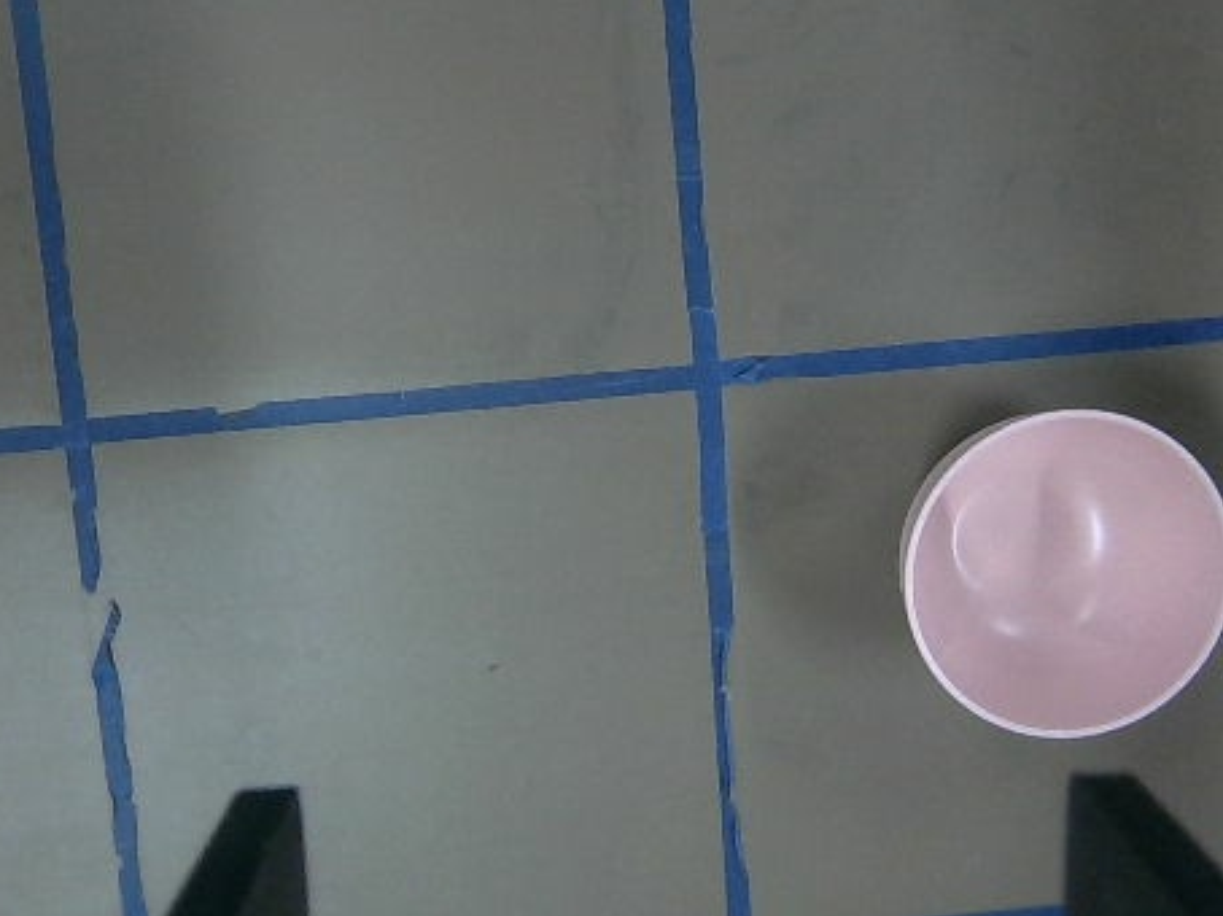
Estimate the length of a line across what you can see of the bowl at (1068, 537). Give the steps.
True size ≈ 12.1 cm
Opposite edges: (1068, 410), (1068, 736)
Size in pixels = 736 - 410 = 326 px
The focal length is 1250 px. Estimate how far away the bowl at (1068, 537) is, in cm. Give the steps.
Distance from the camera = focal length * true size / size in pixels = 1250 * 12.1 / 326 = 46.4 cm
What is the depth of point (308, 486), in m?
0.488
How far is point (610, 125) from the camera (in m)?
0.480
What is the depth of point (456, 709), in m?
0.499
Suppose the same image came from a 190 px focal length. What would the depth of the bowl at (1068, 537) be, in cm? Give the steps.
Distance from the camera = focal length * true size / size in pixels = 190 * 12.1 / 326 = 7.1 cm
